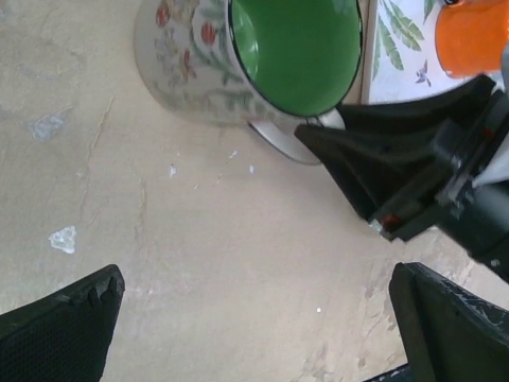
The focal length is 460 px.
Prompt: Which thirds line could the leaf-print tray at pixel (406, 75) reach without crossing the centre of the frame: left or right?
(A) left
(B) right
Response: (B) right

Prompt: To push the leaf-print tray at pixel (406, 75) off the nearer of the photo's left and right edges, which side of it do I poke, left or right?
(A) left
(B) right
Response: (A) left

